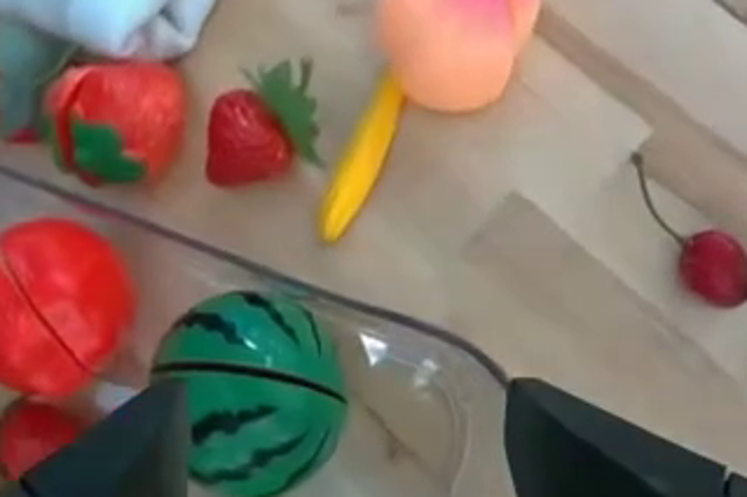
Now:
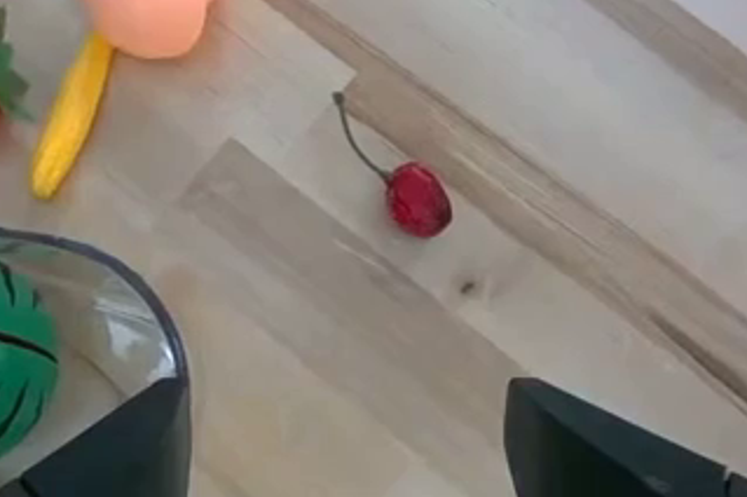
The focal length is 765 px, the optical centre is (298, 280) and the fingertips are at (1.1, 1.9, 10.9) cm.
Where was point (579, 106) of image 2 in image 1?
out of view
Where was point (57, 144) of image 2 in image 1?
[347, 191]
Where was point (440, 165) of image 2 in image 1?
[744, 233]
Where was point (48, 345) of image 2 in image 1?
[342, 390]
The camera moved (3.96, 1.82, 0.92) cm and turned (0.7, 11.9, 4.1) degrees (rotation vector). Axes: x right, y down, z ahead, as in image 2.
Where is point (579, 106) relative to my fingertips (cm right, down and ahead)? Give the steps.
Same point in image 1: out of view, so can't triangulate
Estimated depth ≈ 25.7 cm
Right of the camera = (x − centre x) × depth ÷ focal length = (579 − 298) × 25.7 ÷ 765 = 9.4 cm
Down from the camera = (y − centre y) × depth ÷ focal length = (106 − 280) × 25.7 ÷ 765 = -5.8 cm
From the fingertips = (right, down, depth) − fingertips = (9.4, -5.8, 25.7) − (1.1, 1.9, 10.9) = (8.3, -7.7, 14.8) cm
Between the fingers? no
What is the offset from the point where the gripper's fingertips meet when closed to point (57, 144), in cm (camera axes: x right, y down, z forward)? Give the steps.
Same point in image 1: (347, 191)
Lens distortion: small
Without the rotation = (347, 191) rotated by (-0.7, -11.9, -4.1) degrees = (181, 202)
Disparity in x = 181 − 57 = 124 px
Pixels from centre = 181 − 298 = -117 px
Depth = (focal length × move right − pixels from centre × move ahead) ÷ disparity = (765 × 3.96 − (-117) × 0.92) ÷ 124 = (3029.4 − (-107.64)) ÷ 124 = 3137.04 ÷ 124 = 25.3 cm
Right of the camera = (x − centre x) × depth ÷ focal length = (57 − 298) × 25.3 ÷ 765 = -8.0 cm
Down from the camera = (y − centre y) × depth ÷ focal length = (144 − 280) × 25.3 ÷ 765 = -4.5 cm
From the fingertips = (right, down, depth) − fingertips = (-8.0, -4.5, 25.3) − (1.1, 1.9, 10.9) = (-9.1, -6.4, 14.4) cm
Between the fingers? no
